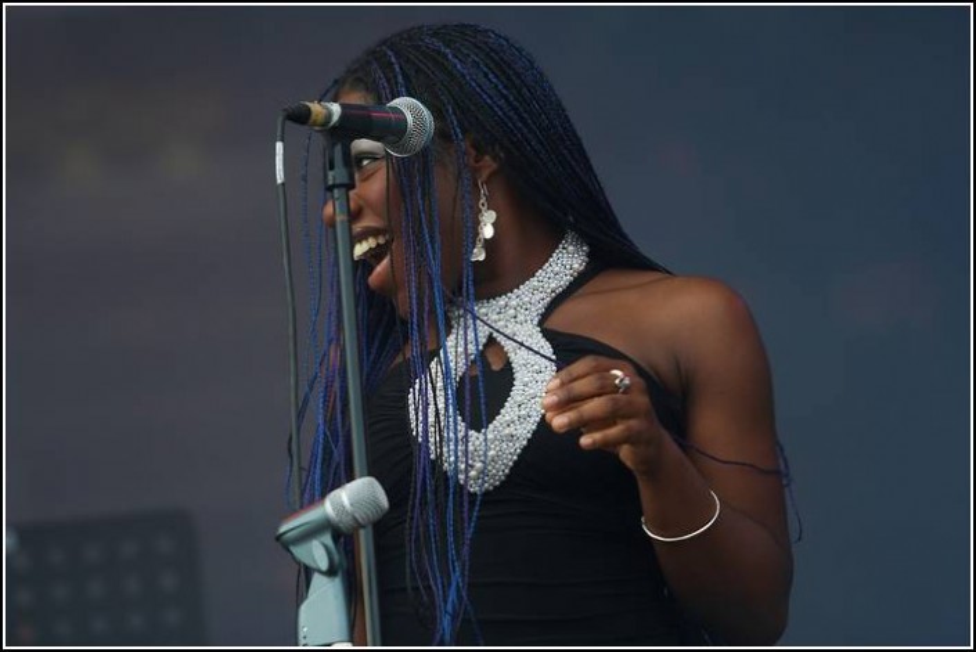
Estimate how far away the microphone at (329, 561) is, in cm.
563.8
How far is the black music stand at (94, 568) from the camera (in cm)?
718.0
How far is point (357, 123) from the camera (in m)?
5.722
